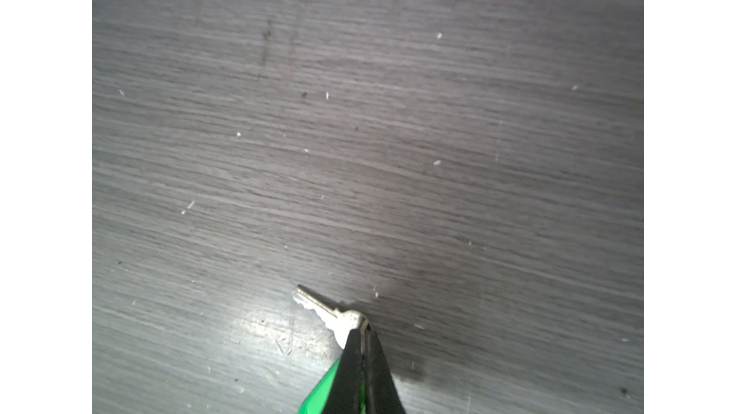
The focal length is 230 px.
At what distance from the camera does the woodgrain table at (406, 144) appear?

3.8 inches

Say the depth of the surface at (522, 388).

3.7 inches

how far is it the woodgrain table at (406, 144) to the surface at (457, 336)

3.1 inches

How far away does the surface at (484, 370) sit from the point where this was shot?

3.8 inches

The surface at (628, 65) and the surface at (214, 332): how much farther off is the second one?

1.0 inches

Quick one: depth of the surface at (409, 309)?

3.9 inches

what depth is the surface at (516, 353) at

3.7 inches

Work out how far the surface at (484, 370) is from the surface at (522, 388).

0.6 inches

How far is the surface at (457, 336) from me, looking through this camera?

3.8 inches

